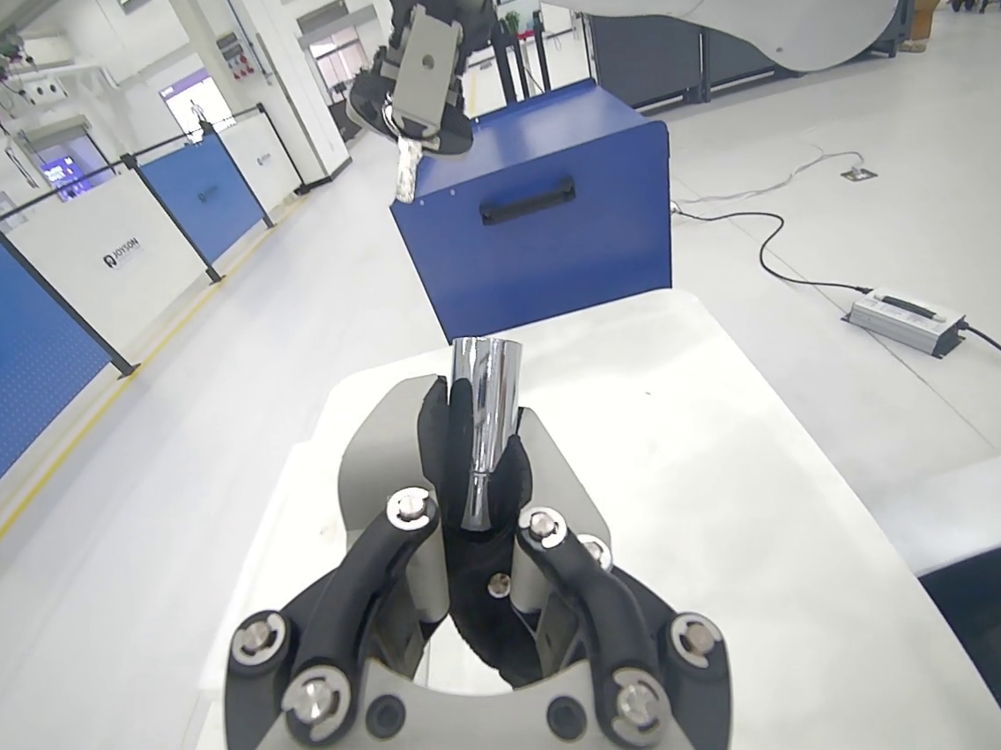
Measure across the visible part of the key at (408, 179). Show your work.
Real size: about 2.7 cm
Edges: (407, 203), (410, 139)
Size in the image = sqrt((410 - 407)^2 + (203 - 139)^2) = 64 px
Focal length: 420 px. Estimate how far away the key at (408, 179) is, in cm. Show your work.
Depth = focal length * real size / size in the image = 420 * 2.7 / 64 = 17.7 cm
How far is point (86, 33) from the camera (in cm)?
397.5
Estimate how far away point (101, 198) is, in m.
2.938
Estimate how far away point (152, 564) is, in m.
1.452
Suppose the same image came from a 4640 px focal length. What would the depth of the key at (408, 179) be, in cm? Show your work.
Depth = focal length * real size / size in the image = 4640 * 2.7 / 64 = 195.8 cm
